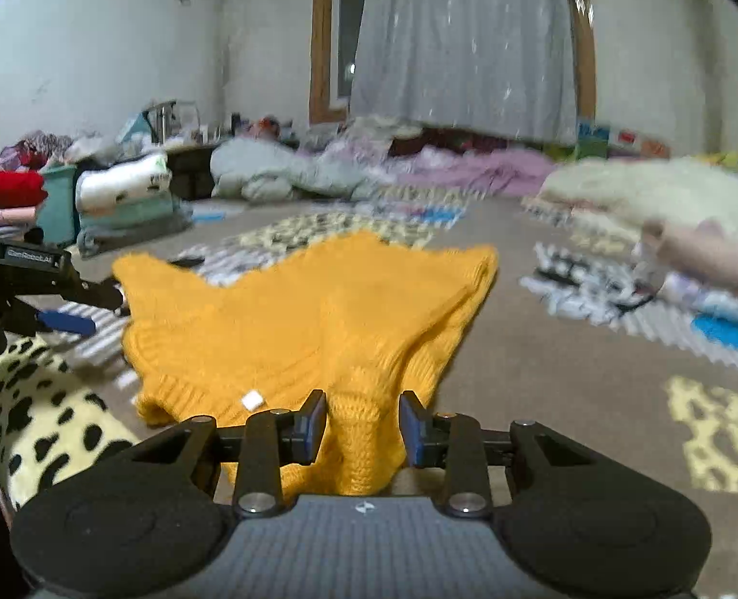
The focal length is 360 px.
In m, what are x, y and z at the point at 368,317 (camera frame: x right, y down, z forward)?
(0.000, 0.011, 0.228)

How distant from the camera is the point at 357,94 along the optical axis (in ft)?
5.544

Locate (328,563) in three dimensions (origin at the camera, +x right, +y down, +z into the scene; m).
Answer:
(-0.006, 0.038, 0.041)

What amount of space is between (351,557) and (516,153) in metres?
1.602

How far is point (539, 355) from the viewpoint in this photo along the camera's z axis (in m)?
0.267

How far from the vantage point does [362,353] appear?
0.187 m

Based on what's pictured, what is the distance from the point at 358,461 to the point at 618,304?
393mm

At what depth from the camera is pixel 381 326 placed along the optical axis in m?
0.217

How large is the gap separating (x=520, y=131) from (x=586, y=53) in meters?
0.597

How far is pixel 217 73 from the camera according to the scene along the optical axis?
6.363ft

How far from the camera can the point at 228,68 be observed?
1957 millimetres

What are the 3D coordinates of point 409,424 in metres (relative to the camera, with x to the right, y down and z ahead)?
(0.013, 0.040, 0.109)

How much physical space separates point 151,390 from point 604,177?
114.3 centimetres

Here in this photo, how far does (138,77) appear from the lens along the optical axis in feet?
4.613

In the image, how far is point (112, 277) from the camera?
1.305 feet

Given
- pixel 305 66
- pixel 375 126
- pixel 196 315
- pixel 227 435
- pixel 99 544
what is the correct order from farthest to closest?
pixel 305 66, pixel 375 126, pixel 196 315, pixel 227 435, pixel 99 544

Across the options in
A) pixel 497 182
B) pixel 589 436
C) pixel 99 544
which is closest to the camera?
pixel 99 544

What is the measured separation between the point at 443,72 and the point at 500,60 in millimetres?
289

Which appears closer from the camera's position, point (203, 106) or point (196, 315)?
point (196, 315)

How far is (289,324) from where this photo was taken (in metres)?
0.274

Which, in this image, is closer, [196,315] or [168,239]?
[196,315]

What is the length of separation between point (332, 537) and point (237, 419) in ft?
0.472

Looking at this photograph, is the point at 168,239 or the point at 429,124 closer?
the point at 168,239
